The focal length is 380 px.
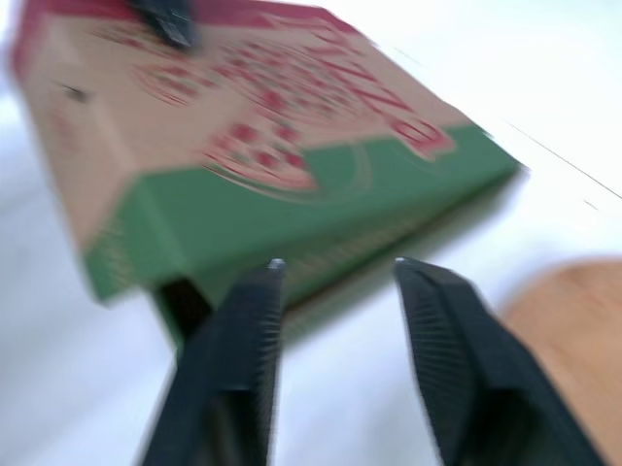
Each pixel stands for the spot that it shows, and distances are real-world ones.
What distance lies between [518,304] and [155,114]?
20.2 centimetres

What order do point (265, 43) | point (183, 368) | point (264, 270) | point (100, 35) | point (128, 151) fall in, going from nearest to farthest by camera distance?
1. point (183, 368)
2. point (264, 270)
3. point (128, 151)
4. point (100, 35)
5. point (265, 43)

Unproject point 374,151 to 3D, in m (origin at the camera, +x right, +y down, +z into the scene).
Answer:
(0.031, -0.041, 0.188)

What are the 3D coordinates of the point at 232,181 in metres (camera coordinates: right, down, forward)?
(-0.030, -0.020, 0.144)

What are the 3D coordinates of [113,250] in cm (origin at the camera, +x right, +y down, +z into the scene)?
(-7.1, 0.6, 13.6)

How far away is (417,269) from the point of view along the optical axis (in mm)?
85

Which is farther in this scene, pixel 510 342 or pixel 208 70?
pixel 208 70

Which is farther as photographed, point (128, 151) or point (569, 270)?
point (569, 270)

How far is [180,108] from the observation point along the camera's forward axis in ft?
0.544

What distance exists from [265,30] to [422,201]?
162mm

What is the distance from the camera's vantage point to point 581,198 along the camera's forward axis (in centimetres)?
25.4

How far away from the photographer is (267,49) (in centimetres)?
23.2

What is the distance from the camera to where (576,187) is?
25.9 cm

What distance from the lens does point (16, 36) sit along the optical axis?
203 mm

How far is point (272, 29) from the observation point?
0.255m

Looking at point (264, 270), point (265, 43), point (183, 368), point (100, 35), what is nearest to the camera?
point (183, 368)

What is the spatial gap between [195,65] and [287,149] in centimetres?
7.3

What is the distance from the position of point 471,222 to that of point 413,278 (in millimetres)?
186

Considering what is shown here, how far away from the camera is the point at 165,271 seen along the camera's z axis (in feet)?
0.381

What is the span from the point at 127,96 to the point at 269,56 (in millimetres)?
97

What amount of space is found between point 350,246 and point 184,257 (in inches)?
3.19

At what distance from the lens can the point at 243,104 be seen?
0.183m

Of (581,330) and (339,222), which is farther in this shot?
(581,330)
